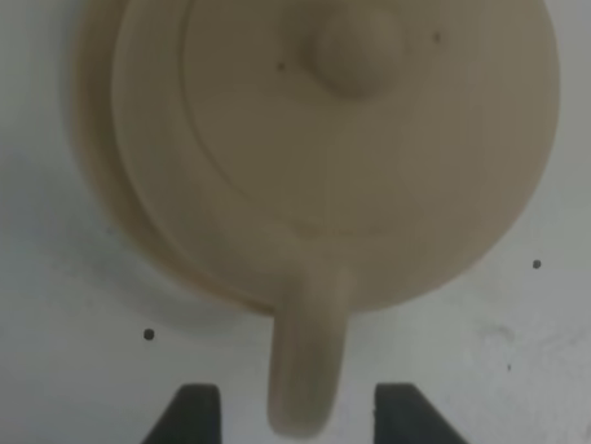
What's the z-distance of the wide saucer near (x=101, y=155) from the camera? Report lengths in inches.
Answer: 7.9 in.
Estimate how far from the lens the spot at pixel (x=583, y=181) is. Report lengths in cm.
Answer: 21.6 cm.
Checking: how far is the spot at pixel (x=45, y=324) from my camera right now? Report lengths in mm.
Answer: 211 mm.
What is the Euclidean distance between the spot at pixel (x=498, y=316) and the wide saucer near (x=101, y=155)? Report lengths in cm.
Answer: 11.6 cm.
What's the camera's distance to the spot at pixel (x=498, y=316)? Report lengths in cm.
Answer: 22.0 cm.
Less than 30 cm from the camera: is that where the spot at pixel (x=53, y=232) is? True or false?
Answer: True.
